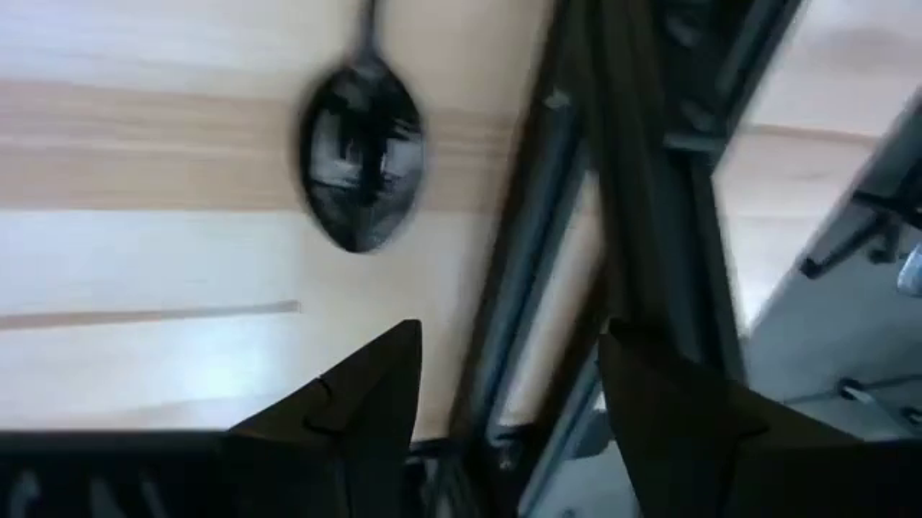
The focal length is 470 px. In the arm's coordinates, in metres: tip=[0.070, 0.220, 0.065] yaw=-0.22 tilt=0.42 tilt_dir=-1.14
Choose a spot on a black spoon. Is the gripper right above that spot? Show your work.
Black spoon: at (360, 137)
Spot straight below the gripper: (438, 182)
Offset right in the image ~ -0.025 m
Offset up in the image ~ 0.024 m
Image right, in the arm's axes = (cos(yaw), sin(yaw)) = (cos(-0.22), sin(-0.22)) = (0.976, -0.218)
Image up, in the arm's axes = (-sin(yaw), cos(yaw)) = (0.218, 0.976)
Move = offset right * image right + offset up * image up = -0.025 * (0.976, -0.218) + 0.024 * (0.218, 0.976) = (-0.019, 0.029) m
New position = tip + move = (0.070, 0.220) + (-0.019, 0.029) = (0.051, 0.249) m
Length of the move = sqrt((-0.019)**2 + 0.029**2) = 0.035 m
Lined up (within 0.02 m)? 0.035 >= 0.02, so no
